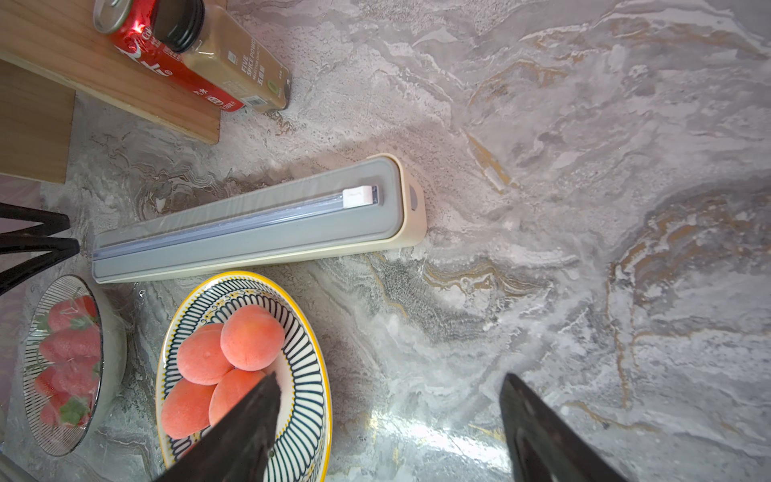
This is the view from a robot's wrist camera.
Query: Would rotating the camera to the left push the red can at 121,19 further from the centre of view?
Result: No.
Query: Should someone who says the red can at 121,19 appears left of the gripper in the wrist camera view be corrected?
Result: No.
